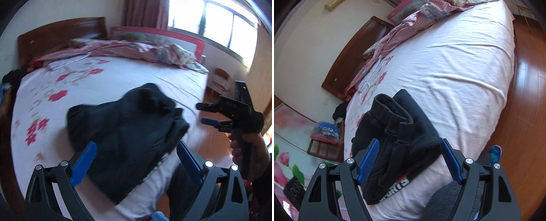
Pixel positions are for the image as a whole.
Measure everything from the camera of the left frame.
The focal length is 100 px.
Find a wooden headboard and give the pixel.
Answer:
(59, 34)

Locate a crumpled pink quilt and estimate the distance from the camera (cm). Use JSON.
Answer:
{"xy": [136, 49], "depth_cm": 86.6}

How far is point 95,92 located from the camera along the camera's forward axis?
1.532 feet

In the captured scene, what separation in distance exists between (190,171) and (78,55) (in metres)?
1.356

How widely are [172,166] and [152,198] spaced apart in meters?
0.109

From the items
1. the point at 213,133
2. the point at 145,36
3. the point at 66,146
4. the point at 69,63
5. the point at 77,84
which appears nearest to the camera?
the point at 66,146

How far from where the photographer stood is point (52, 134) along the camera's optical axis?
0.273 meters

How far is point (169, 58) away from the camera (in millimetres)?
795

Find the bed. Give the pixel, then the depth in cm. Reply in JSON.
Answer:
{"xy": [119, 71], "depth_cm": 67.9}

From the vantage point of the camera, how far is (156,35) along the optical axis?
4.142 feet

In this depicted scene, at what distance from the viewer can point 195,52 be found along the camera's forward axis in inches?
42.43

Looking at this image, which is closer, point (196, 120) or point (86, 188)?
point (86, 188)

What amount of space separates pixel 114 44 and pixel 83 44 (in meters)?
0.536

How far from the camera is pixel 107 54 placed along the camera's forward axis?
3.127 ft

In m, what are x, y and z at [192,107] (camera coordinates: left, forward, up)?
(-0.286, 0.477, 0.033)

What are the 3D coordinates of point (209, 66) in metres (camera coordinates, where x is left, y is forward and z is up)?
(-1.370, 1.430, 0.885)

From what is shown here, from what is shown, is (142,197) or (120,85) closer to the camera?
(142,197)

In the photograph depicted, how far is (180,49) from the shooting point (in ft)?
2.632

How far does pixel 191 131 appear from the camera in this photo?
0.376 m
